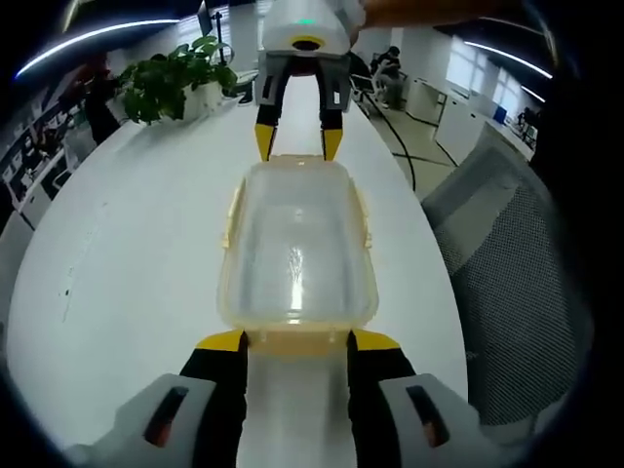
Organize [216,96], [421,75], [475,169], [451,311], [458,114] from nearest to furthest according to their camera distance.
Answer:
1. [451,311]
2. [475,169]
3. [216,96]
4. [458,114]
5. [421,75]

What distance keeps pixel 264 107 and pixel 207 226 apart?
0.552ft

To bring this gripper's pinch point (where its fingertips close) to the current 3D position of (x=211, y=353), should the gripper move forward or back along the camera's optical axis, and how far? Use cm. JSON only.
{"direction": "back", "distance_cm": 4.7}

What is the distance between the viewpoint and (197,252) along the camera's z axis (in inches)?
9.08

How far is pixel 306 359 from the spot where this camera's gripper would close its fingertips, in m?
0.074

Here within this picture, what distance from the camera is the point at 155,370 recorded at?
136 millimetres

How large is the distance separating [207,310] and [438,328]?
0.250 m

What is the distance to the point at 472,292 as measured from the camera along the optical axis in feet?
0.679

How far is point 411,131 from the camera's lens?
2434mm

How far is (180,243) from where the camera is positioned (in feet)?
0.781

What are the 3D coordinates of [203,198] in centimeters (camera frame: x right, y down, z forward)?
(-16.3, -5.8, 29.1)

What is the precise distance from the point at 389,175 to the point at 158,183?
1.457ft

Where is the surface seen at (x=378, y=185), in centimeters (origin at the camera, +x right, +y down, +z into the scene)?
(11.7, -8.1, 31.9)

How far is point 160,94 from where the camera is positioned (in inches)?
13.53

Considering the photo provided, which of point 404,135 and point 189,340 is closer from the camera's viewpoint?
point 189,340

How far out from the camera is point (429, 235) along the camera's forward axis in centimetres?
25.7

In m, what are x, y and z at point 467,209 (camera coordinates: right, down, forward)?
(0.236, -0.039, 0.235)

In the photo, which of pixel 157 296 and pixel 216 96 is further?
pixel 216 96

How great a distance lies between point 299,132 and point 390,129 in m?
2.493

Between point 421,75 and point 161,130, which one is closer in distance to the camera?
point 161,130

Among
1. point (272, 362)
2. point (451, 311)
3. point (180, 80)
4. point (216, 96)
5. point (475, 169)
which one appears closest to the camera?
point (272, 362)

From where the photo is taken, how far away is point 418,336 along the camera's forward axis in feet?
0.568

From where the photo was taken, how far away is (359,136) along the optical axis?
0.431m

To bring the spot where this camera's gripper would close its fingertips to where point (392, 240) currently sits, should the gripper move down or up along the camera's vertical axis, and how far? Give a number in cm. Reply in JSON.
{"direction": "up", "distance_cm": 4.4}

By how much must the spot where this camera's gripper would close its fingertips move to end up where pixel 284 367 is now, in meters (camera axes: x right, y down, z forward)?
(-0.018, 0.069, 0.034)

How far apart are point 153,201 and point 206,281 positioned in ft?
0.702

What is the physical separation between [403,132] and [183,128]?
275.6 cm
